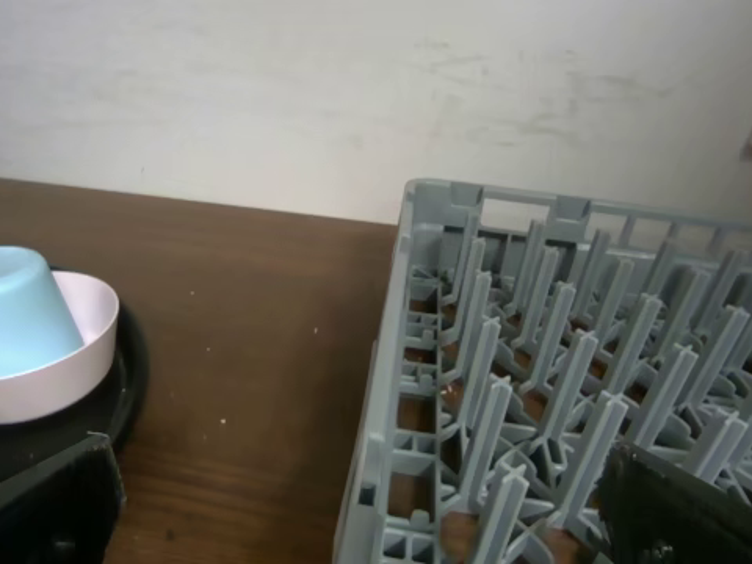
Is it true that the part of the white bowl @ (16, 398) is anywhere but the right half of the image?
yes

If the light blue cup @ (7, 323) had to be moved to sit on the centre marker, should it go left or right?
right

